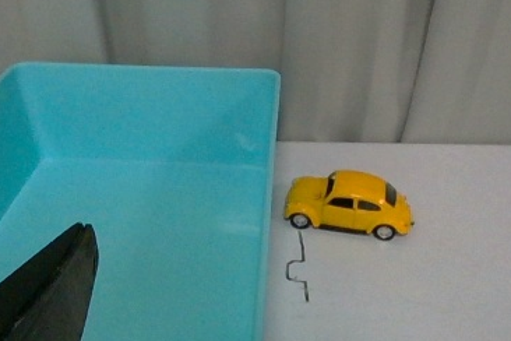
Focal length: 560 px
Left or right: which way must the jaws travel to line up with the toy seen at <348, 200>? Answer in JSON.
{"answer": "right"}
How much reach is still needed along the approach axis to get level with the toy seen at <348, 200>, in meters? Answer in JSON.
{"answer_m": 0.277}
